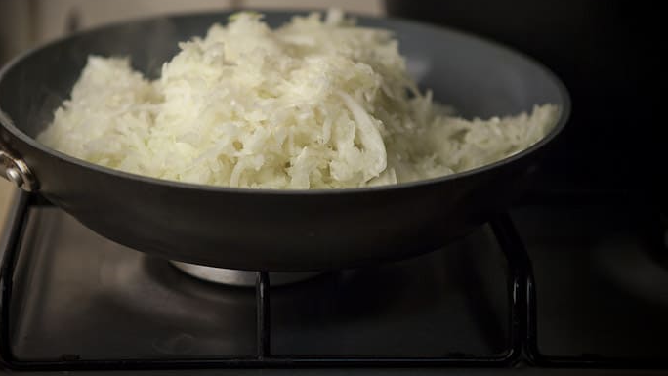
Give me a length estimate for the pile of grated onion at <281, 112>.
9.6 in.
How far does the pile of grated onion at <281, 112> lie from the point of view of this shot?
23.6 in.
